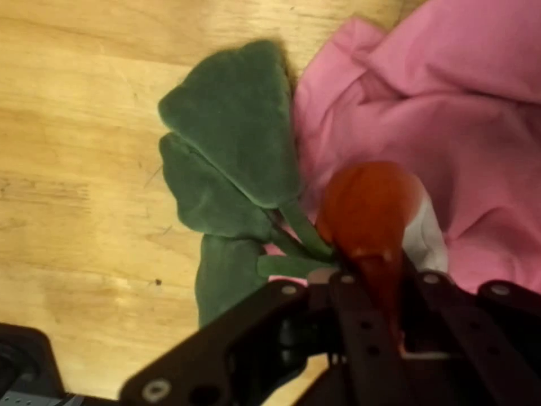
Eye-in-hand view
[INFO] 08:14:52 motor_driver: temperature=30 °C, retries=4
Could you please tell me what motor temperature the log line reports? The log line reports a motor temperature of 30 °C.
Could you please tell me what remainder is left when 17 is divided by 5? The remainder is 2.
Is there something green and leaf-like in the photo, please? Yes, there is
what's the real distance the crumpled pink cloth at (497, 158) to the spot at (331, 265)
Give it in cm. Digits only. 10.6
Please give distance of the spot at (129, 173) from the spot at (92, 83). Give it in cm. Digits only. 5.5
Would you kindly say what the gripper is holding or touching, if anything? A rounded orange-red thing is right at the gripper, but it's hard to tell whether it is being held.
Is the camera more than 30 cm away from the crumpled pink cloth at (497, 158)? No.
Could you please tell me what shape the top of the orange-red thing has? Rounded, like a dome
